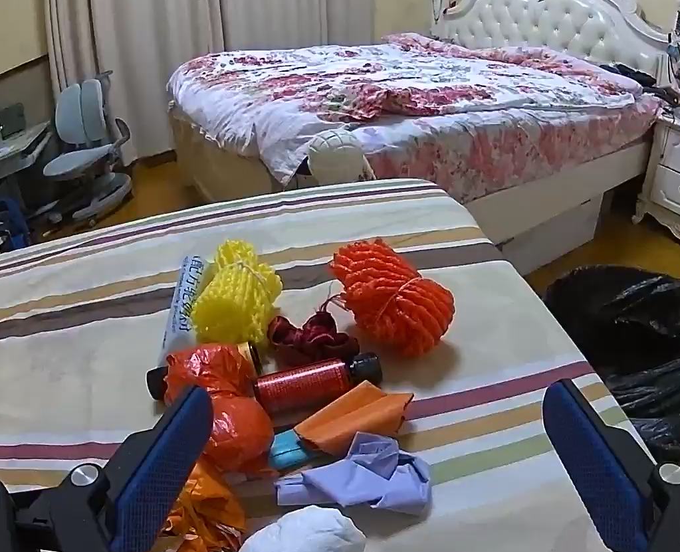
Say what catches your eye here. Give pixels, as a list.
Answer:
- striped bed (4, 361)

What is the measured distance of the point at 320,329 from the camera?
241 mm

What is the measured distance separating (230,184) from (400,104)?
819 millimetres

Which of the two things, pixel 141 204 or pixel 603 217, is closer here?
pixel 603 217

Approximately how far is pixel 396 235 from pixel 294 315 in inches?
5.32

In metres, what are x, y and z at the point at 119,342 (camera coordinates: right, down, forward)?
(-0.168, 0.050, 0.274)

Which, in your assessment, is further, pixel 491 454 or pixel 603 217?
pixel 603 217

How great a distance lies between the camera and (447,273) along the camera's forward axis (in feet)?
1.039

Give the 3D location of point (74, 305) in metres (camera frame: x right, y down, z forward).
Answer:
(-0.245, 0.027, 0.316)

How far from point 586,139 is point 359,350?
3.895ft

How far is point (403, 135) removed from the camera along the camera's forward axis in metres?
0.731

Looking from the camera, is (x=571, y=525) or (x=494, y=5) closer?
(x=571, y=525)

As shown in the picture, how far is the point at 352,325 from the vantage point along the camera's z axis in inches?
10.74

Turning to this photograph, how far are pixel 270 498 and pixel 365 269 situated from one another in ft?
0.442

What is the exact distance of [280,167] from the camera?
70.6 cm

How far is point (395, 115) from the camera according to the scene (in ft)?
2.543

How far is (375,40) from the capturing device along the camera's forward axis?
299.3cm

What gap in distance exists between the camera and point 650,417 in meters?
0.343
